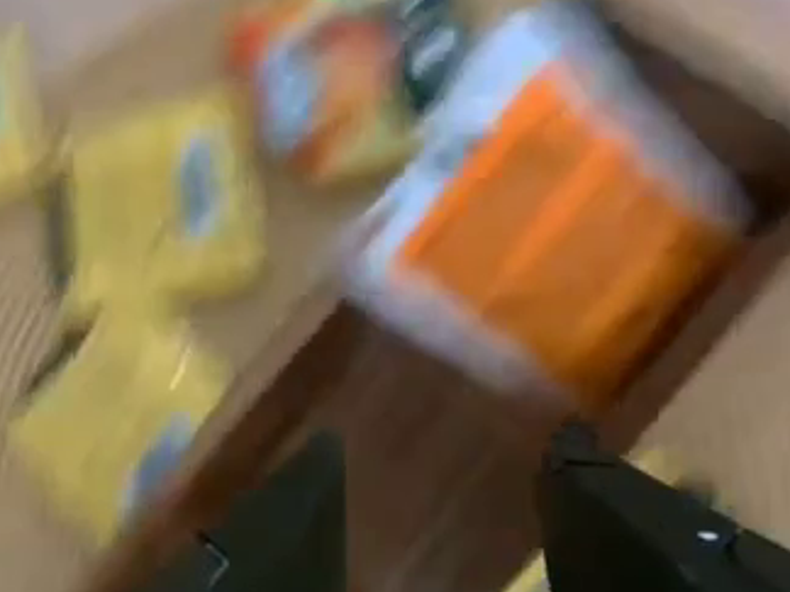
How far left or right of the fingertips is the orange tea bag at <564, 213>? I need it in cm.
=> Right 3.3 centimetres.
I'd like to know the vertical offset, gripper frame, from my fingers' line to the orange tea bag at <564, 213>. I need it in cm.
=> Up 1.7 centimetres.
With 21 centimetres more along my pointing direction, would I still be short of the orange tea bag at <564, 213>? (yes/no)
=> No.
